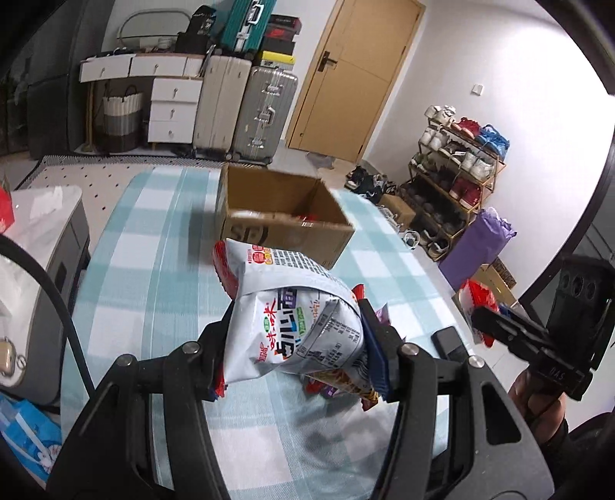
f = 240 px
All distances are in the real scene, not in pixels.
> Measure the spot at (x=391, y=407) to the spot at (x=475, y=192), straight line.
It's about 157 centimeters.
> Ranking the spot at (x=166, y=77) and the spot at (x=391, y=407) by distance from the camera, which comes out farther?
Farther: the spot at (x=166, y=77)
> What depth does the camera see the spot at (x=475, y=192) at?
I'd say 127 centimeters.
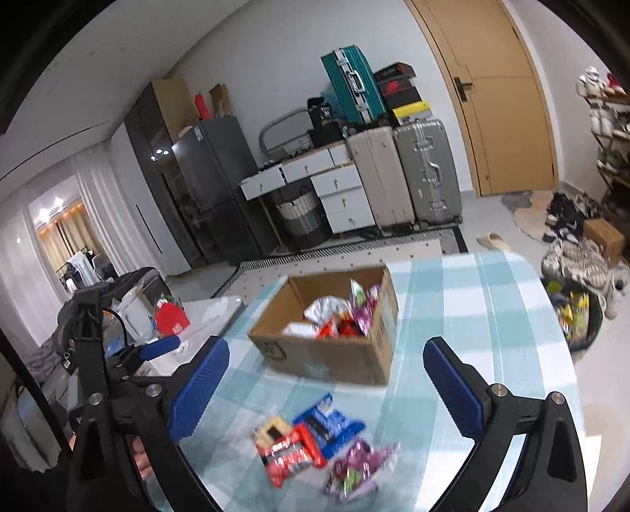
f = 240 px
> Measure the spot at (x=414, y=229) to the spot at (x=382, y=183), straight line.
It's about 40 centimeters.
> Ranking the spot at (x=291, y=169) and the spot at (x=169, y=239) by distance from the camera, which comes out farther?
Farther: the spot at (x=169, y=239)
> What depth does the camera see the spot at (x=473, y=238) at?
I'd say 130 centimeters.
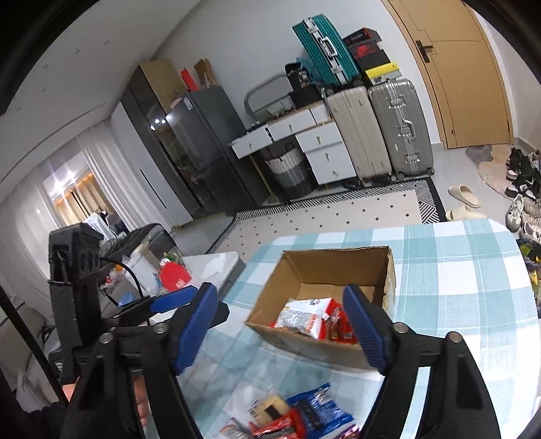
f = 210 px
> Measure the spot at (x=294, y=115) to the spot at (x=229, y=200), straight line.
It's about 128 centimeters.
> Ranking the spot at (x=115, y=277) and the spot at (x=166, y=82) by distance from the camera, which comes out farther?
Farther: the spot at (x=166, y=82)
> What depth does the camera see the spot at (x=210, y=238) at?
I'd say 228 centimeters.
